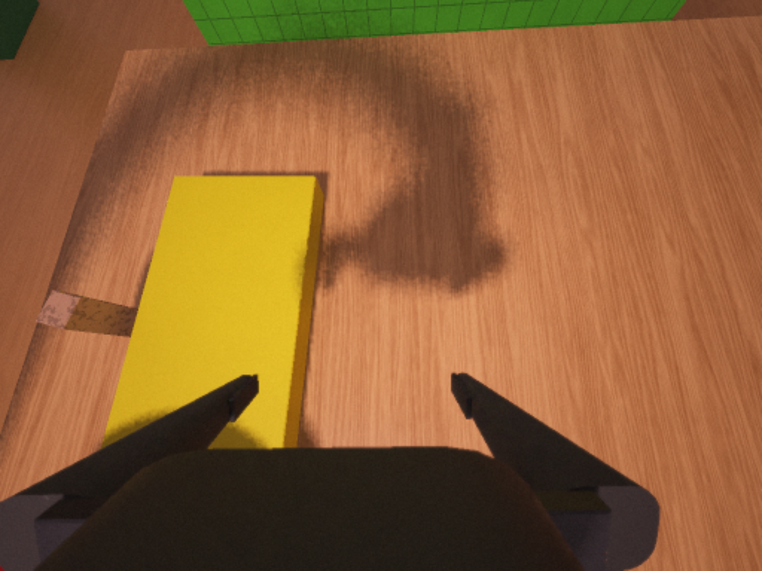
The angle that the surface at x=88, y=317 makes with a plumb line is 0°.
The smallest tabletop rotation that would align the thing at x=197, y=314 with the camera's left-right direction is 88°.
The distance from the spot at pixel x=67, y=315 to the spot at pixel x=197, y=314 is 7.1 centimetres.
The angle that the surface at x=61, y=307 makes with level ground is 0°.
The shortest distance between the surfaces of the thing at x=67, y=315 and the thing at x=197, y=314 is 0.8 centimetres.
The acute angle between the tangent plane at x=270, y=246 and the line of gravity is 90°.
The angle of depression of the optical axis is 74°.
